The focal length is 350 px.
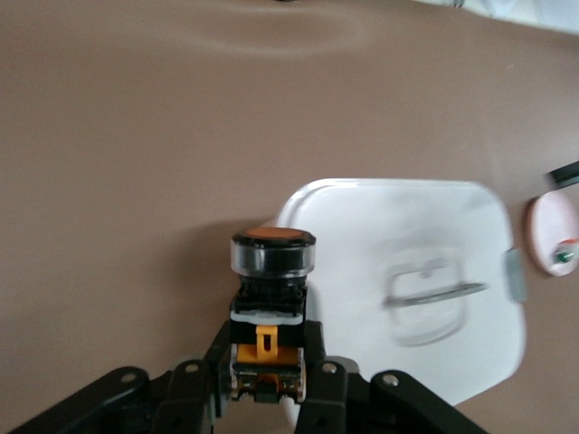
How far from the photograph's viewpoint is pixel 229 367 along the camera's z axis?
13.2 cm

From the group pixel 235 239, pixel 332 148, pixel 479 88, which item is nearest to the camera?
pixel 235 239

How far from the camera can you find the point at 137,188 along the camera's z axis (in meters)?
0.378

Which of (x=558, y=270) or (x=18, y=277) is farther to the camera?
(x=558, y=270)

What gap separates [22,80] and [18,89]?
0.034ft

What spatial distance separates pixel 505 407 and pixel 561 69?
84.9 cm

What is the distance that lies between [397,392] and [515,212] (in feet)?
2.503

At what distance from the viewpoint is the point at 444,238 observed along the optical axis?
0.378 meters

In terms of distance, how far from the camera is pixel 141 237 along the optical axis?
14.74 inches

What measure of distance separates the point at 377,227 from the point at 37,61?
14.70 inches

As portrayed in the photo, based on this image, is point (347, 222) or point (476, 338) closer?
point (347, 222)

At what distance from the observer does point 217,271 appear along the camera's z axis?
0.409 metres

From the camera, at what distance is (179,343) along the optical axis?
1.246ft

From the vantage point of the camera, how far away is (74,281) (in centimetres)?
34.0

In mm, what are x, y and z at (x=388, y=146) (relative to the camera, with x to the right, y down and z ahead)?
(156, -120, 569)

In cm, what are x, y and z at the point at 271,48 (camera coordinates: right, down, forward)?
(-2.8, -23.9, 48.3)

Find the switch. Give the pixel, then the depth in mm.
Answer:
(272,272), 133 mm

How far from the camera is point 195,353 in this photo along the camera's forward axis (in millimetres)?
386

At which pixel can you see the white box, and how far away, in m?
(407, 234), 0.349 m
